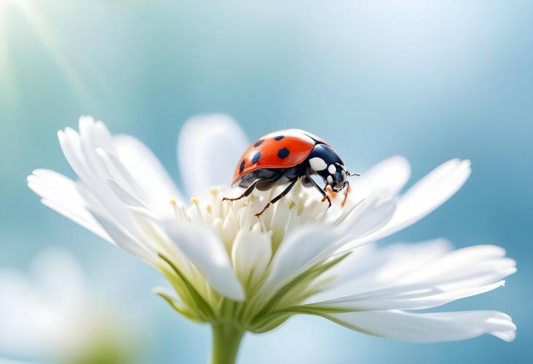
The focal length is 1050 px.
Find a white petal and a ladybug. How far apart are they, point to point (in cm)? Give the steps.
White petal: pixel (414, 277), depth ≈ 5.9 cm
Ladybug: pixel (290, 165), depth ≈ 6.1 cm
Offset in the image plane ≈ 0.9 cm
Depth offset = 6.1 − 5.9 = 0.2 cm
Total distance = √(offset in the image plane² + depth offset²) = √(0.9² + 0.2²) = 0.9 cm
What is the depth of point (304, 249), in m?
0.050
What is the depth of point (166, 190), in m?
0.071
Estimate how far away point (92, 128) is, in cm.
6.0
